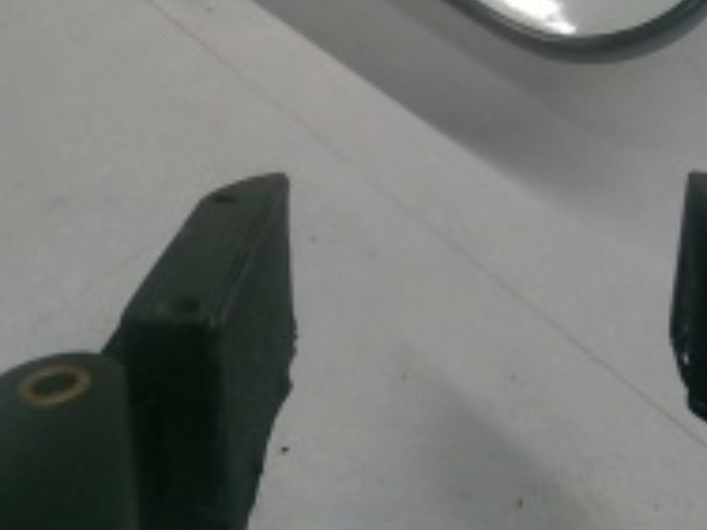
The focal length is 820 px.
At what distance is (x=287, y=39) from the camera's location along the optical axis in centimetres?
19.4

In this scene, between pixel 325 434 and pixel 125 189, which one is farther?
pixel 125 189

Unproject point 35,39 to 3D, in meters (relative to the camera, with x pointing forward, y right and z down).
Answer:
(0.191, -0.073, -0.053)

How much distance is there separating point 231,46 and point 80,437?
144 millimetres

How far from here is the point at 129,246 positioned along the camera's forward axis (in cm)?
16.1

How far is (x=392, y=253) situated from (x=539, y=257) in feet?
0.096

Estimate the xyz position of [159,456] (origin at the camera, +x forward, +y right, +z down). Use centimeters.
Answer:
(7.5, -1.7, 1.7)

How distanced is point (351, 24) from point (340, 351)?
90 millimetres

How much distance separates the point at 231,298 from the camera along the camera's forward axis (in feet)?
0.247

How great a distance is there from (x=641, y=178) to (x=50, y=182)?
124 millimetres

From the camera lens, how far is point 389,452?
0.458 feet

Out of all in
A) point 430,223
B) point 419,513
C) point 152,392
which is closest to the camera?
point 152,392

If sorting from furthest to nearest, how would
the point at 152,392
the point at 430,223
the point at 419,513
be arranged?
the point at 430,223, the point at 419,513, the point at 152,392

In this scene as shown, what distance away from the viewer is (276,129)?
179 mm

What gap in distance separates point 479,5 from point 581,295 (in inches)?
2.39

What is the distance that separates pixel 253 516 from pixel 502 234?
72mm

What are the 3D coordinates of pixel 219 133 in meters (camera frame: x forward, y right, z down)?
(0.177, -0.028, -0.029)

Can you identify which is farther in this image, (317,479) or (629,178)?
(629,178)

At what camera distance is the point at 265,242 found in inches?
3.43

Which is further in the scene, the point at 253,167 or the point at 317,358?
the point at 253,167

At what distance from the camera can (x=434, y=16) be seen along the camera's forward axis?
20.1 centimetres

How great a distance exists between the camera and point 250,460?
8.2 cm

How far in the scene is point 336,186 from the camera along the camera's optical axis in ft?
0.559
